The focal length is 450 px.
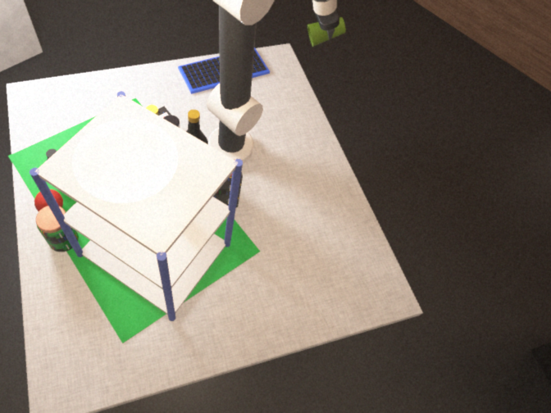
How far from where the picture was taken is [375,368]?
72.35 inches

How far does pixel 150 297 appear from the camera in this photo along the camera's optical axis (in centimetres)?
114.5

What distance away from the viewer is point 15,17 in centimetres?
215.5

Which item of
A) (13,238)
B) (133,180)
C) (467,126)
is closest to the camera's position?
(133,180)

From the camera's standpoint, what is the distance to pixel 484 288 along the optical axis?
209.2cm

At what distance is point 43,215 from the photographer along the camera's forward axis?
108.6 centimetres

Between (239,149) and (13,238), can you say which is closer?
(239,149)

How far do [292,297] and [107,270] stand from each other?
49.7 cm

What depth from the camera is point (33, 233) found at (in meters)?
1.195

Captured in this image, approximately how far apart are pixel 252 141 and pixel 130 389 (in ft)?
2.597

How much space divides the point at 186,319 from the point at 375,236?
23.63 inches

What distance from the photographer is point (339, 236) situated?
1337 mm

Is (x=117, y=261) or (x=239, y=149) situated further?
(x=239, y=149)

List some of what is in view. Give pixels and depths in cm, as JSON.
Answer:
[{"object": "jar", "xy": [53, 230], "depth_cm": 107.5}, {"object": "cup", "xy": [323, 34], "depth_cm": 135.4}]

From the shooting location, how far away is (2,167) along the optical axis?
202.1cm

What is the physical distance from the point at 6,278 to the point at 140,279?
3.198ft

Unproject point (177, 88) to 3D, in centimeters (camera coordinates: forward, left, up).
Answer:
(153.1, 33.8, 40.9)

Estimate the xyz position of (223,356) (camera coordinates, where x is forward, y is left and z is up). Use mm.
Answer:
(1116, 130, -375)
